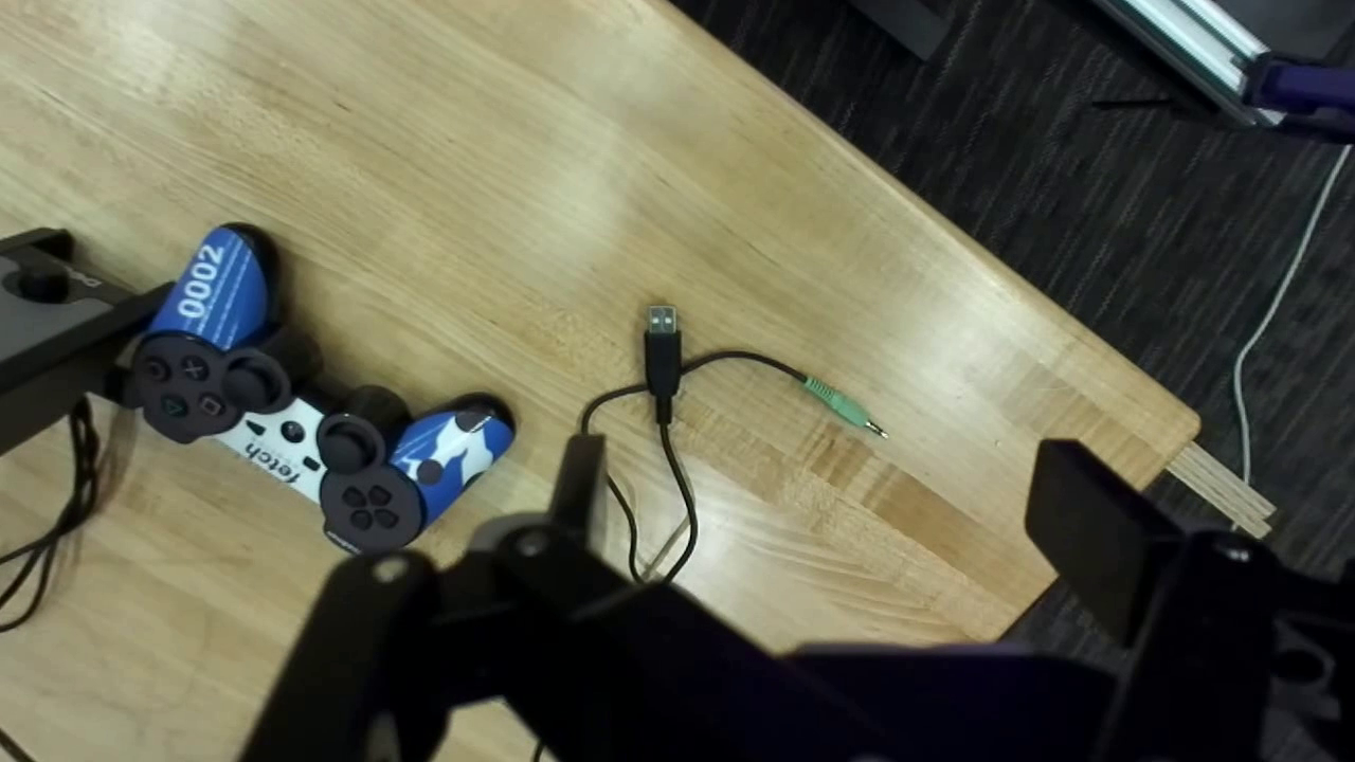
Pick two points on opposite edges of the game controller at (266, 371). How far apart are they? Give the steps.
Physical span ≈ 14.0 cm
Opposite edges: (166, 301), (452, 502)
Apparent span = √((452 - 166)² + (502 - 301)²) = 350 px
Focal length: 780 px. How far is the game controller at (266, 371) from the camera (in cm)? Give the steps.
Depth = focal length × physical span / apparent span = 780 × 14.0 / 350 = 31.2 cm
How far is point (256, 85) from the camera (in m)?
0.326
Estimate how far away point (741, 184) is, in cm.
34.0
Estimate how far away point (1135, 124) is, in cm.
128.5
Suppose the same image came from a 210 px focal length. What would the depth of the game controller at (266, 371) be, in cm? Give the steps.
Depth = focal length × physical span / apparent span = 210 × 14.0 / 350 = 8.4 cm
